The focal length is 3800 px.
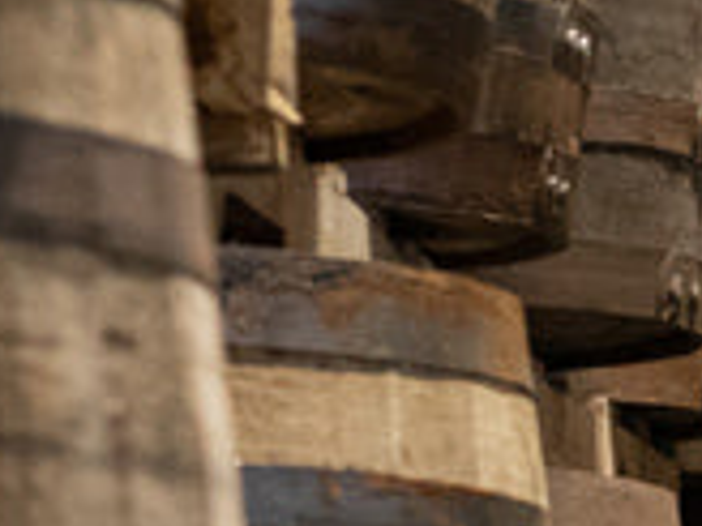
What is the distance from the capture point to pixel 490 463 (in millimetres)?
2557

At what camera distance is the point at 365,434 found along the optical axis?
2.48 m

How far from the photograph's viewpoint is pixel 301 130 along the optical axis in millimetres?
2613

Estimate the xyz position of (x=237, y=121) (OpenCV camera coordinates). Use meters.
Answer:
(-0.07, -0.09, 2.36)

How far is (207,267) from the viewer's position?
1.68 metres

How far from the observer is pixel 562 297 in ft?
12.9

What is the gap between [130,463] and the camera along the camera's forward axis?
5.08 feet

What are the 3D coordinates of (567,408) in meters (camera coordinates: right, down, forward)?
(0.24, 0.16, 4.22)

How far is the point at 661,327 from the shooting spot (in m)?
4.00

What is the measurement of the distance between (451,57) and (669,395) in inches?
89.5

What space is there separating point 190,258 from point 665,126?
2473mm

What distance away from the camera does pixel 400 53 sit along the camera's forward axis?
2.60 meters

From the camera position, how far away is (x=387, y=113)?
8.78ft

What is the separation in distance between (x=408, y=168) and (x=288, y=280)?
0.71 m

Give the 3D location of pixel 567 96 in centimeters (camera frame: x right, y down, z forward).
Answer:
(18, -14, 324)

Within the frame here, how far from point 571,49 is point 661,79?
843mm

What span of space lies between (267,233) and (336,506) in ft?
1.27
